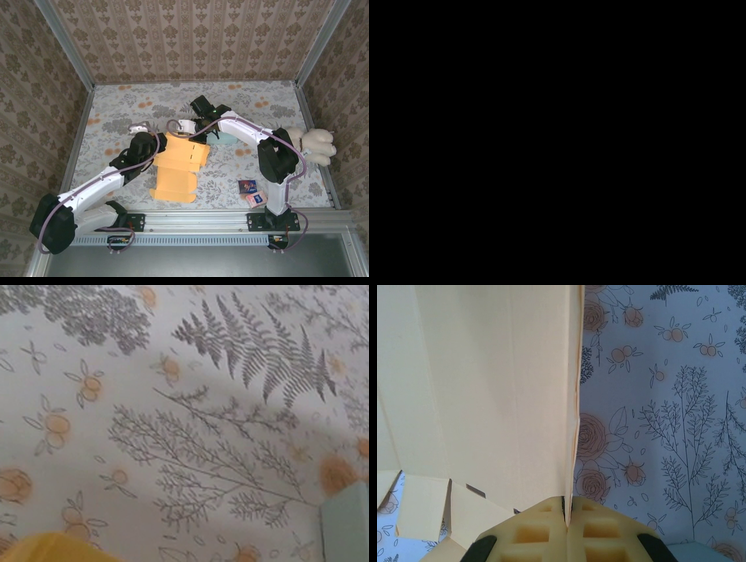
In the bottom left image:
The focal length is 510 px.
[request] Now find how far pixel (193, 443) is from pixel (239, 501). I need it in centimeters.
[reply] Looks like 4.6 cm.
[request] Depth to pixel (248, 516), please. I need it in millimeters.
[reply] Pixel (248, 516) sits about 315 mm away.
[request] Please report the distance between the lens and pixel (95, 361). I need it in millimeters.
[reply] 312 mm or so.
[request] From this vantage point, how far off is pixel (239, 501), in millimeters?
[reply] I'd estimate 317 mm.
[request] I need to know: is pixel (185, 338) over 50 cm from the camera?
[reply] no
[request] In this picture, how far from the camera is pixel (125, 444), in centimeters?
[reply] About 29.4 cm.
